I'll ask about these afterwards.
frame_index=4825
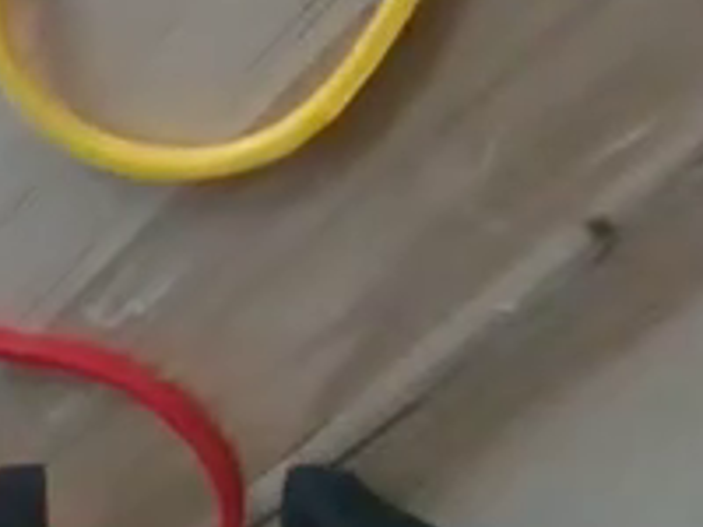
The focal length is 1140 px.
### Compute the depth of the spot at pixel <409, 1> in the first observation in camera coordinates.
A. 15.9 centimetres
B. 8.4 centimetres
B

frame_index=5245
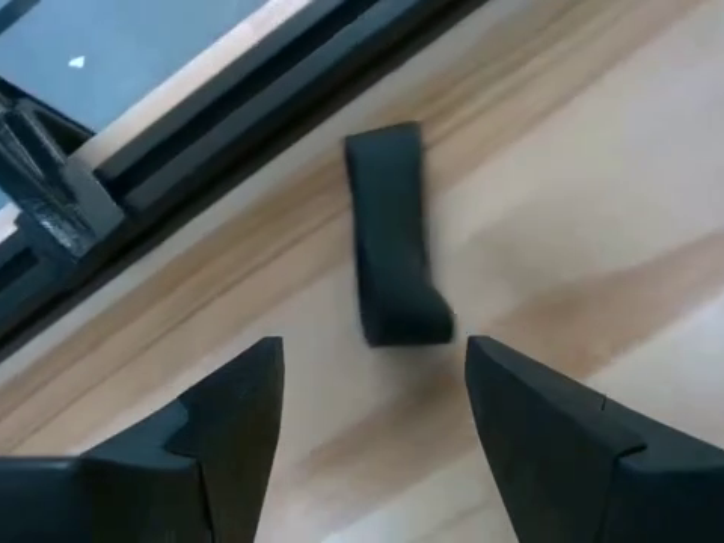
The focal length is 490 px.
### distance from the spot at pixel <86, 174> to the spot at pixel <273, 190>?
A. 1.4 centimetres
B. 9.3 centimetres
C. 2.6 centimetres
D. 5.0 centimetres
D

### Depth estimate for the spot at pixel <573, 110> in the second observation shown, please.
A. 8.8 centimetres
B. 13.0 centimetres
B

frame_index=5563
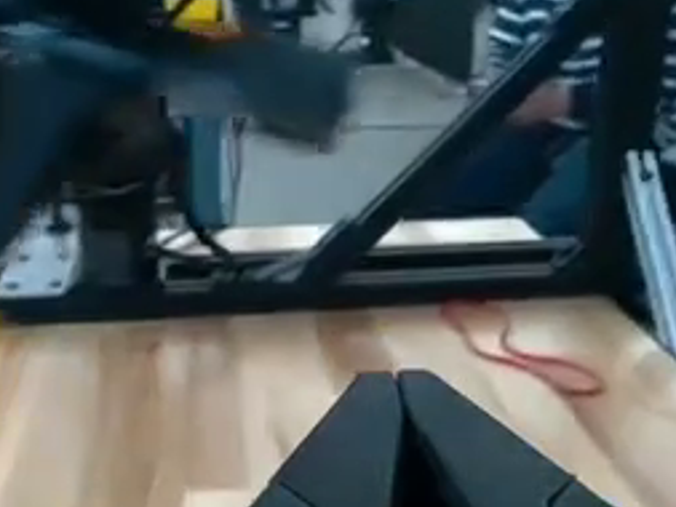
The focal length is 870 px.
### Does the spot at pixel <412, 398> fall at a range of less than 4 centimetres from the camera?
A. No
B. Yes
A

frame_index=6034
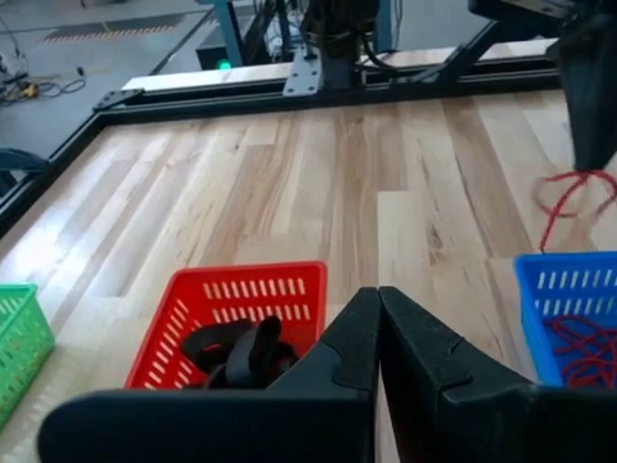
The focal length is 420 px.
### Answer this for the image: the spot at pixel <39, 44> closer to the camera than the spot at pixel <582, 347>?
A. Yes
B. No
B

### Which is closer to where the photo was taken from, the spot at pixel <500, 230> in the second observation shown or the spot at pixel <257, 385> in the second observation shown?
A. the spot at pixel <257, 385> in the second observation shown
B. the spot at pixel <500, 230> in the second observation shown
A

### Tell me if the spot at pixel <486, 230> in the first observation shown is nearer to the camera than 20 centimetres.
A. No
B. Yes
B

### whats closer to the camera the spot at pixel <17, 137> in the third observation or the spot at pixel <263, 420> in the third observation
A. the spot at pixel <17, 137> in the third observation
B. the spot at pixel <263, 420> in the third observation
A

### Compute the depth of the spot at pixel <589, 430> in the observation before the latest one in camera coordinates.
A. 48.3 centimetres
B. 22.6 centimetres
A

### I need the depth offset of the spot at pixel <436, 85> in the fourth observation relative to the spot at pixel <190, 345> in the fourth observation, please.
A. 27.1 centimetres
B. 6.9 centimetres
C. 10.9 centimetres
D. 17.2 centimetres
A

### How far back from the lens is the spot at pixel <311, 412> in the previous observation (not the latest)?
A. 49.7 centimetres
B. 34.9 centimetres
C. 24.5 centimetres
A

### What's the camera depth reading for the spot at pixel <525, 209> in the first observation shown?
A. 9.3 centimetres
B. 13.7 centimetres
A

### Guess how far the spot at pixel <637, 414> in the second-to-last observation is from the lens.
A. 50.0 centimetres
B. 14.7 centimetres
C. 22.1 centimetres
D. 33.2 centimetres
A

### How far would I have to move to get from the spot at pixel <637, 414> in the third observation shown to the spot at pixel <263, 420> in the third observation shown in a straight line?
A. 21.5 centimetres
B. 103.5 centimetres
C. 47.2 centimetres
A

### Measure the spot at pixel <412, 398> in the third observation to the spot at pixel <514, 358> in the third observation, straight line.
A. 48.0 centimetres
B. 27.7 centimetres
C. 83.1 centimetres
A

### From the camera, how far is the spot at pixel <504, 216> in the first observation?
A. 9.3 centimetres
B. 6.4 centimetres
A

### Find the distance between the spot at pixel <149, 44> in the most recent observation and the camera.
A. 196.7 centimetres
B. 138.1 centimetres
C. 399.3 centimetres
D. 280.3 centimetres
C

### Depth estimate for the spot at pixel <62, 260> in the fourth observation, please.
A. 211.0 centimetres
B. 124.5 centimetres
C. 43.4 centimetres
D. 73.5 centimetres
C

